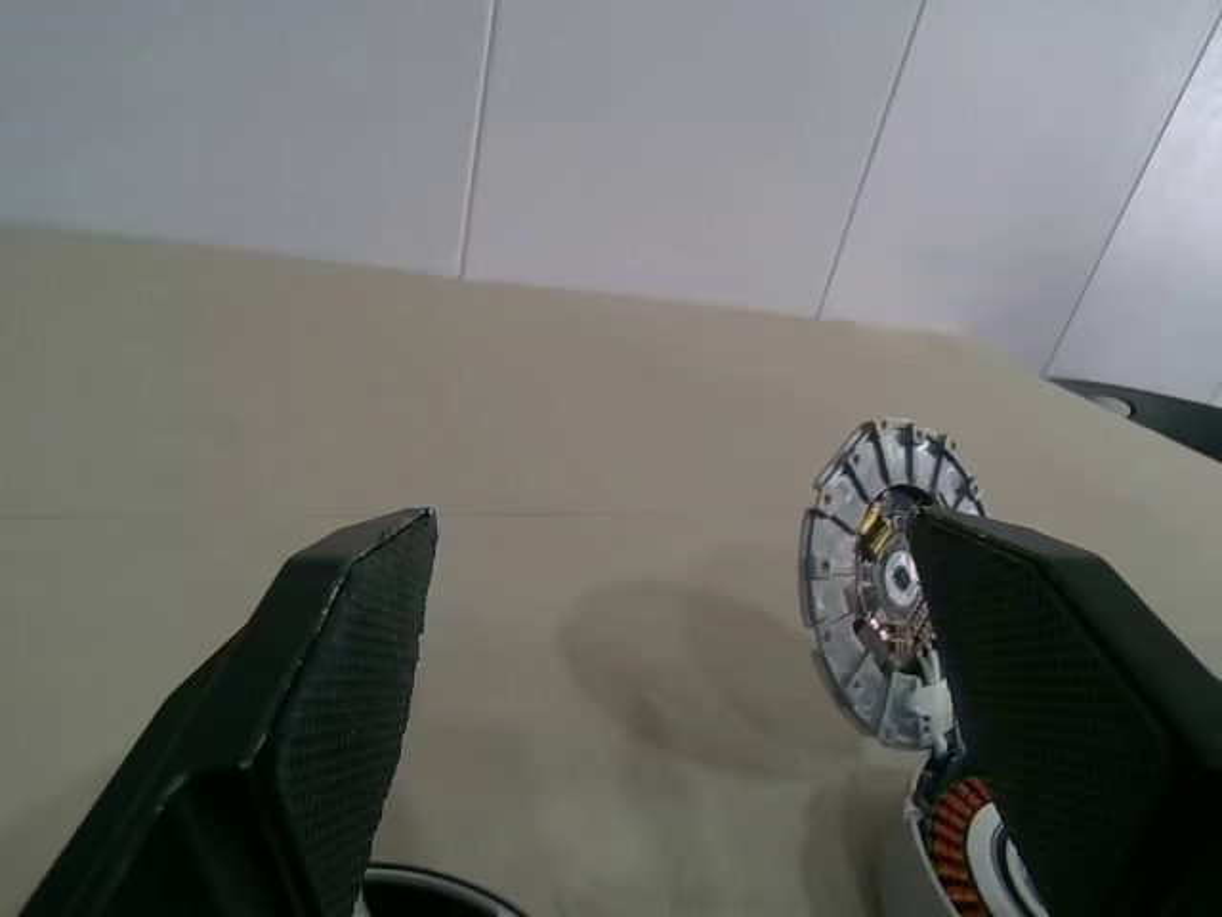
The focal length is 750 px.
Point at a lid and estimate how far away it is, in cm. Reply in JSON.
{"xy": [863, 602], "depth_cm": 20.2}
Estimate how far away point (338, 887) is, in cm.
6.9
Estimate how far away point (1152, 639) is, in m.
0.065
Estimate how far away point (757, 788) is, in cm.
21.7
